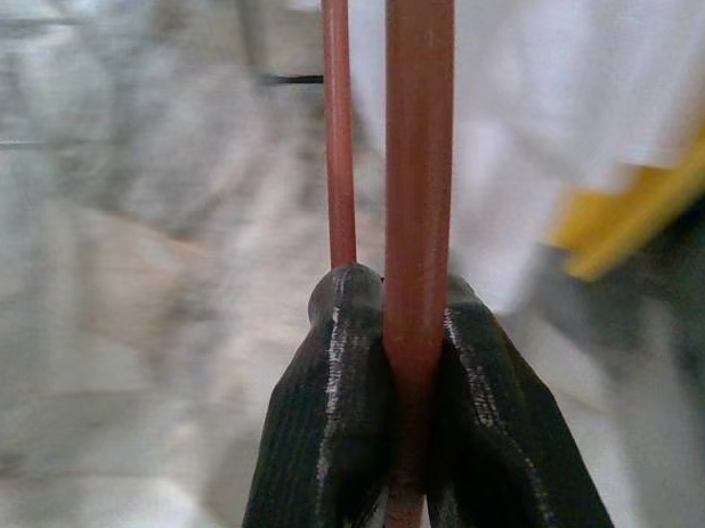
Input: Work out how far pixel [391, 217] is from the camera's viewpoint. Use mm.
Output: 63 mm
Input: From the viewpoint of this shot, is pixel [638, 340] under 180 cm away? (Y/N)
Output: Y
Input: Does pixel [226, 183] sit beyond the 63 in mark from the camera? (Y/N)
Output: N
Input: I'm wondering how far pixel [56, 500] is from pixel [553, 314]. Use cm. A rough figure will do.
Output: 89 cm
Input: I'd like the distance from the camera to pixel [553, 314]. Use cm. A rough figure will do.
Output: 83 cm
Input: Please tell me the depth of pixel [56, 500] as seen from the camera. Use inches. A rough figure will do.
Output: 29 in
